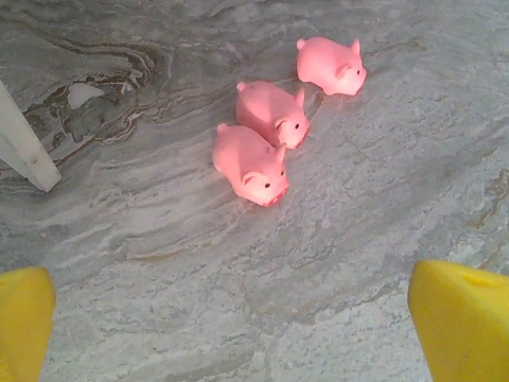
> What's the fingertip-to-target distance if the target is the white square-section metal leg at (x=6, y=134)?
approx. 12.4 cm
